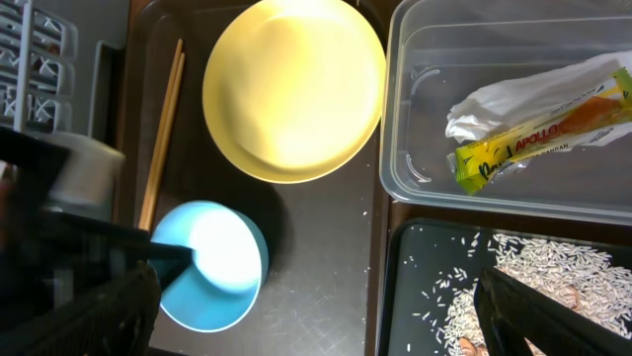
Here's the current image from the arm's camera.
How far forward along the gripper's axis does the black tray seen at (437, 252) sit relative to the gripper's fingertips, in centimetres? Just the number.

16.1

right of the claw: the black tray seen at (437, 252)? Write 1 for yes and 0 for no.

1

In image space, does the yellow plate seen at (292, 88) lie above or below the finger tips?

above

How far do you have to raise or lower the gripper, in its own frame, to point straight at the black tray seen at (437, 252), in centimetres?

10.9 down

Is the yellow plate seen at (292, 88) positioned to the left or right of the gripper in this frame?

left

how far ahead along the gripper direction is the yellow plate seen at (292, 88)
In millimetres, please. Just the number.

261

